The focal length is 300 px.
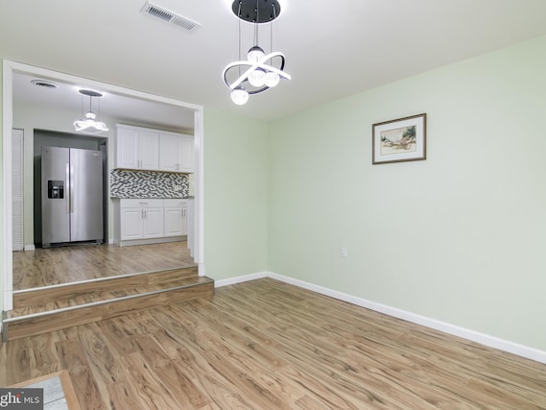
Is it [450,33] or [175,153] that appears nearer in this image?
[450,33]

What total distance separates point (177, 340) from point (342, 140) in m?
2.73

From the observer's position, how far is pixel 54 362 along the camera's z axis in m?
2.26

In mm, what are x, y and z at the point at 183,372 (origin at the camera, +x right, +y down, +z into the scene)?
(-622, 1170, 2121)

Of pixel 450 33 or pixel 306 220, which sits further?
pixel 306 220

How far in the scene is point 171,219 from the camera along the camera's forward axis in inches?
250

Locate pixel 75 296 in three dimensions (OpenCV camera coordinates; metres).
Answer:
(-2.04, 0.94, 3.17)

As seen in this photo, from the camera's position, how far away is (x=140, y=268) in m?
3.94

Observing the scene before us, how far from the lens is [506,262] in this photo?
7.63 feet

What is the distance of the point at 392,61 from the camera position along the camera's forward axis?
259 centimetres

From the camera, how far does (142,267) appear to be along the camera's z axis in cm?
400

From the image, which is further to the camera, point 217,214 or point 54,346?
point 217,214

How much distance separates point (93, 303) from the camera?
300 cm

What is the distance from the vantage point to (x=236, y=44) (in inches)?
91.9

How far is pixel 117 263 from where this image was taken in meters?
4.22

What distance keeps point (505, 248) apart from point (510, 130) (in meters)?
0.94

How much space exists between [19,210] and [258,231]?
13.0ft

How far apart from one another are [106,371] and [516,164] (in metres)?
3.41

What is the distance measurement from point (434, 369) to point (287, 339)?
1.14 metres

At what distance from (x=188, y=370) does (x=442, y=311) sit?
7.36 feet

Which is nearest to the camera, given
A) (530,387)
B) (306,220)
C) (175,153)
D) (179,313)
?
(530,387)

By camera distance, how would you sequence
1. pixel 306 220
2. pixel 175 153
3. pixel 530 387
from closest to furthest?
pixel 530 387 → pixel 306 220 → pixel 175 153

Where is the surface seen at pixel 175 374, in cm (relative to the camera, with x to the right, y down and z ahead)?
(-67, 117, 209)
